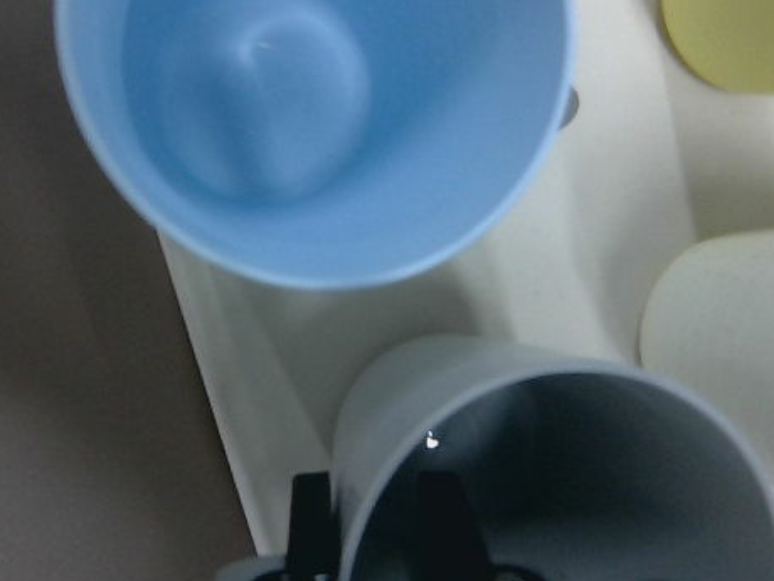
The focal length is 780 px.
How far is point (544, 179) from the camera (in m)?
0.208
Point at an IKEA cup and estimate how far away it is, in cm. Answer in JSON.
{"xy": [317, 27], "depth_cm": 18.6}
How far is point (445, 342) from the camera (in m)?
0.186
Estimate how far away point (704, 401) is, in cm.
14.1
